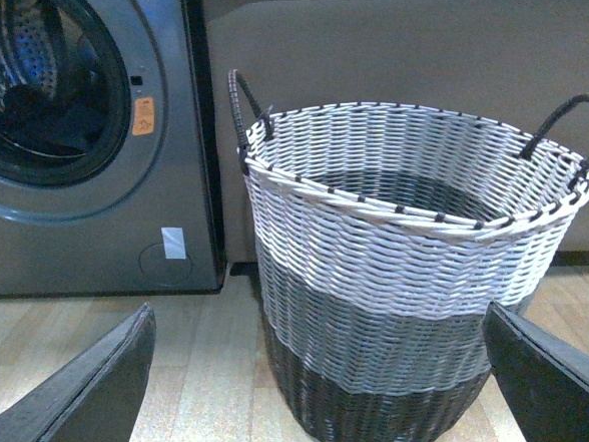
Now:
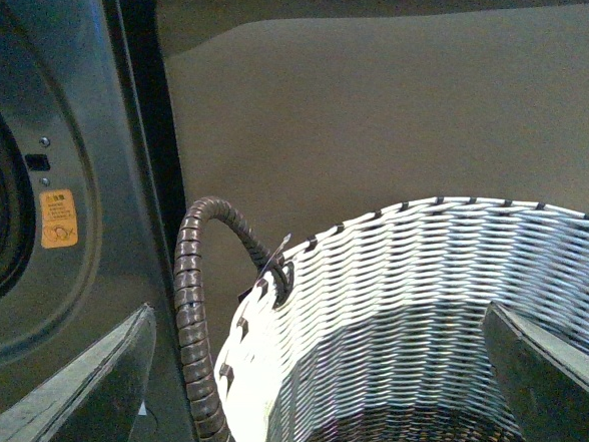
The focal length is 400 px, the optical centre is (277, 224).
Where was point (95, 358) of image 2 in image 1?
on the gripper
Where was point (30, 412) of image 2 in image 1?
on the gripper
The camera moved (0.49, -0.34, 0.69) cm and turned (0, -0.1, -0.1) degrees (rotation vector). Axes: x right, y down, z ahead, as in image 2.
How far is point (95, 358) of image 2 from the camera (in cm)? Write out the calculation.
Same point in image 1: it moves with the camera, so can't triangulate
Depth by eye ≈ 7.7 cm
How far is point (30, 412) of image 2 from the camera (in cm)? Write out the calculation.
Same point in image 1: it moves with the camera, so can't triangulate
Depth by eye ≈ 6.4 cm
